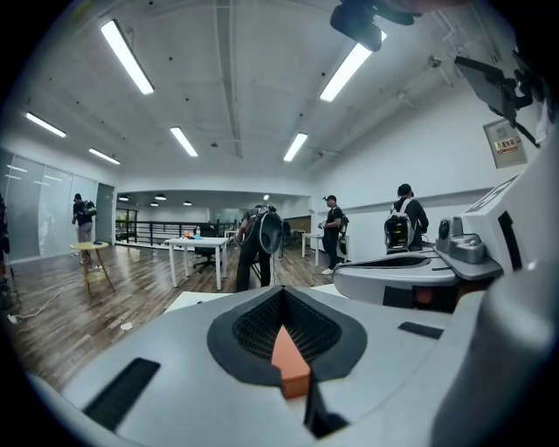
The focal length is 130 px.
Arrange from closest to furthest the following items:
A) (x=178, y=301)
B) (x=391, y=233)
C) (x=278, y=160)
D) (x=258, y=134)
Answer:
(x=178, y=301)
(x=391, y=233)
(x=258, y=134)
(x=278, y=160)

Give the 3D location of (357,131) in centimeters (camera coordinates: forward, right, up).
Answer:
(233.1, 166.7, 198.3)

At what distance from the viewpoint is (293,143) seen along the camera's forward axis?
8.555ft

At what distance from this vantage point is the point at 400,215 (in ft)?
4.042

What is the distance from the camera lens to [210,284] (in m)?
1.849

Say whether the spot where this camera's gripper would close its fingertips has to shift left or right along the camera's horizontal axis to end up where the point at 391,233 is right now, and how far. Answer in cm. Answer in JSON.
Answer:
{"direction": "right", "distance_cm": 133.7}

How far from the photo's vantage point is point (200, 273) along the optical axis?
2.178 m

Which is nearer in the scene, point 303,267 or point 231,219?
point 303,267

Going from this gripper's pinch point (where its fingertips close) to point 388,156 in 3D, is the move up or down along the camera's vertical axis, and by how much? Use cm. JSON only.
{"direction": "up", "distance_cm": 127.6}

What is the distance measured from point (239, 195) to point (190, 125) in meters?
3.013

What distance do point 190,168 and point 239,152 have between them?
5.806 feet

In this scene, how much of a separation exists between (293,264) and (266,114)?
11.576ft

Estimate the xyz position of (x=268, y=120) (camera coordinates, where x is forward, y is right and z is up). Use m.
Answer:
(2.589, -0.300, 2.335)

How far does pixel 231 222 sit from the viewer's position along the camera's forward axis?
5.257 meters

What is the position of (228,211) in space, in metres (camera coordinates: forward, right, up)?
(5.201, -2.188, 0.402)

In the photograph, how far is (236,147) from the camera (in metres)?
3.565

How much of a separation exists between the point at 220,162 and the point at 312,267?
4273 millimetres

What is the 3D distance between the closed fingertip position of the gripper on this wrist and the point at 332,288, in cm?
52.5

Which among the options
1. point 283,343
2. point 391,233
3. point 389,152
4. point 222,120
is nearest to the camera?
point 283,343

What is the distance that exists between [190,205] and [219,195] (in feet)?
3.995

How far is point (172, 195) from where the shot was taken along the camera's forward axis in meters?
4.274

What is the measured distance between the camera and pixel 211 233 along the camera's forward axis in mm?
2931

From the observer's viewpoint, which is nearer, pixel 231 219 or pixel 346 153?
pixel 346 153

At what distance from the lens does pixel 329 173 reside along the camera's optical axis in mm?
3850

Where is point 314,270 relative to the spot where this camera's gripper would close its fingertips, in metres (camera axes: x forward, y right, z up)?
(2.635, 0.718, -1.016)

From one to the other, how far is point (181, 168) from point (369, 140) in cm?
548.0
